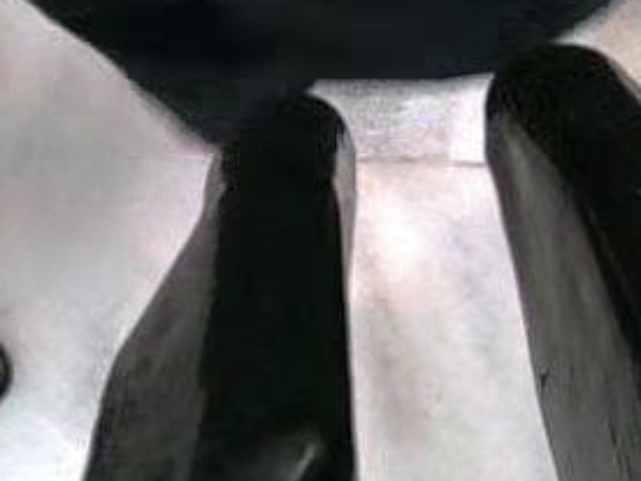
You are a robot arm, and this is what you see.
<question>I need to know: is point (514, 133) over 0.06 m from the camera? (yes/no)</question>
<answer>yes</answer>
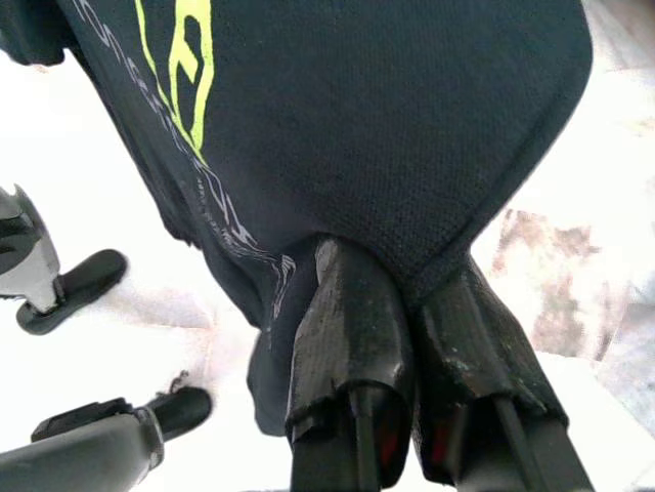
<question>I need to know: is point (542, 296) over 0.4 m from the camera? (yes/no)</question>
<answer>yes</answer>
